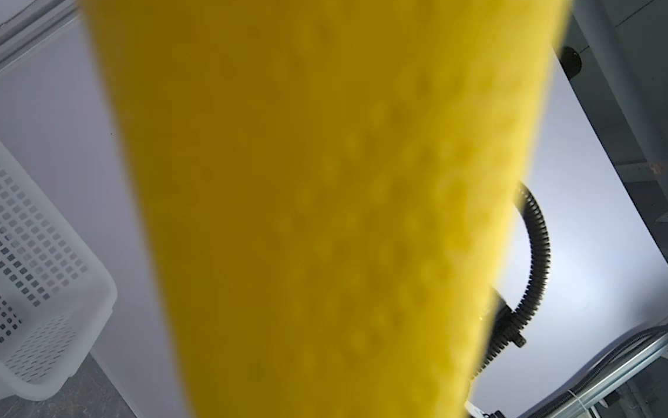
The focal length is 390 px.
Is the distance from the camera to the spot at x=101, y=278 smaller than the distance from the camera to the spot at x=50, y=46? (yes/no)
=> Yes
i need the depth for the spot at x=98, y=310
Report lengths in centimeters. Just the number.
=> 46.5
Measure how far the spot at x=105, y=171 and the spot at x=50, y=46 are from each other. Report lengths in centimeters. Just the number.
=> 19.6
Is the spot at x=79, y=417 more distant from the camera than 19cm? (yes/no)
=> Yes
